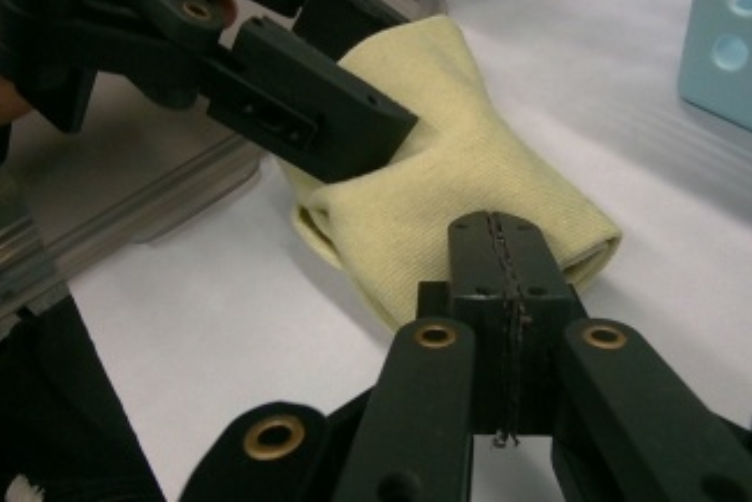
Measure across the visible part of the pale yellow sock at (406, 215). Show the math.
Actual span: about 4.4 cm
Edges: (342, 267), (511, 132)
Apparent span = sqrt((511 - 342)^2 + (267 - 132)^2) = 216 px
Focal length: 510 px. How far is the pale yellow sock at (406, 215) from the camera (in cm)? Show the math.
Distance from the camera = focal length * actual span / apparent span = 510 * 4.4 / 216 = 10.4 cm
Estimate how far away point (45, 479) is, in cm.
20.6
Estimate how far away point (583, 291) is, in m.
0.11
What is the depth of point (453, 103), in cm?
10.8
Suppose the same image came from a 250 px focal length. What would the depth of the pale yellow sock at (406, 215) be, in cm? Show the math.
Distance from the camera = focal length * actual span / apparent span = 250 * 4.4 / 216 = 5.1 cm
